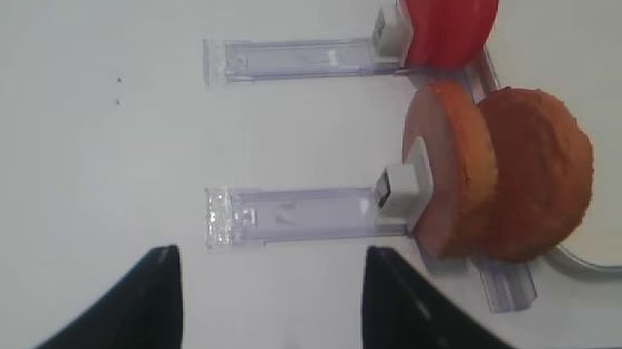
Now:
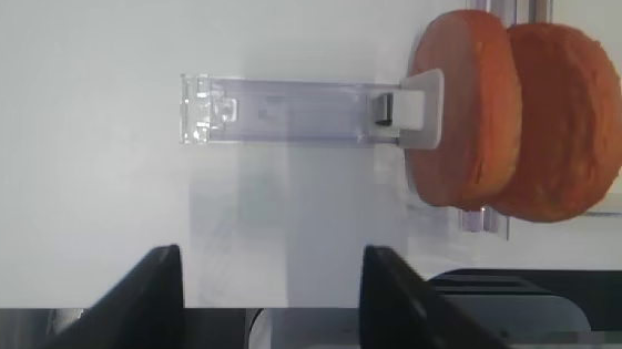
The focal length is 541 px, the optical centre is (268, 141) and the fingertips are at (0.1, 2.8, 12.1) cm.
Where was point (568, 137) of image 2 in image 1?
[539, 152]
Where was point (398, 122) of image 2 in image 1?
[396, 188]
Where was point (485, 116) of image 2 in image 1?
[455, 131]
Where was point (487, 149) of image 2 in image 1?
[465, 154]
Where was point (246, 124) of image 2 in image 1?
[265, 227]
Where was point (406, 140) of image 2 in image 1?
[411, 216]
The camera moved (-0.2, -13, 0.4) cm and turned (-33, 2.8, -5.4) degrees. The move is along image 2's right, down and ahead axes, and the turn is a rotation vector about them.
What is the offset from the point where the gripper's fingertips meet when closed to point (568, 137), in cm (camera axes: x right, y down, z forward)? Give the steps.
In image 1: (539, 152)
Lens distortion: small
Corrected for the turn = (539, 152) rotated by (33, -2.8, 5.4) degrees = (559, -159)
Shift in y = -159 − 137 = -296 px
Pixels from centre = -159 − 141 = -300 px
Depth = (focal length × move down − pixels from centre × move ahead) / shift = (541 × (-13) − (-300) × 0.4) / (-296) = (-7033 − (-120)) / (-296) = -6913 / (-296) = 23.4 cm
Right of the camera = (x − centre x) × depth / focal length = (568 − 268) × 23.4 / 541 = 13.0 cm
Down from the camera = (y − centre y) × depth / focal length = (137 − 141) × 23.4 / 541 = -0.2 cm
From the fingertips = (right, down, depth) − fingertips = (13.0, -0.2, 23.4) − (0.1, 2.8, 12.1) = (12.9, -3.0, 11.3) cm
Would the fingertips close on that exact spot? no
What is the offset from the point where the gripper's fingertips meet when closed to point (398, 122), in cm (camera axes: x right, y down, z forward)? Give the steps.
In image 1: (396, 188)
Lens distortion: small
Corrected for the turn = (396, 188) rotated by (33, -2.8, 5.4) degrees = (392, -132)
Shift in y = -132 − 122 = -254 px
Pixels from centre = -132 − 141 = -273 px
Depth = (focal length × move down − pixels from centre × move ahead) / shift = (541 × (-13) − (-273) × 0.4) / (-254) = (-7033 − (-109.2)) / (-254) = -6923.8 / (-254) = 27.3 cm
Right of the camera = (x − centre x) × depth / focal length = (398 − 268) × 27.3 / 541 = 6.6 cm
Down from the camera = (y − centre y) × depth / focal length = (122 − 141) × 27.3 / 541 = -1.0 cm
From the fingertips = (right, down, depth) − fingertips = (6.6, -1.0, 27.3) − (0.1, 2.8, 12.1) = (6.5, -3.8, 15.2) cm
Would the fingertips close on that exact spot? no
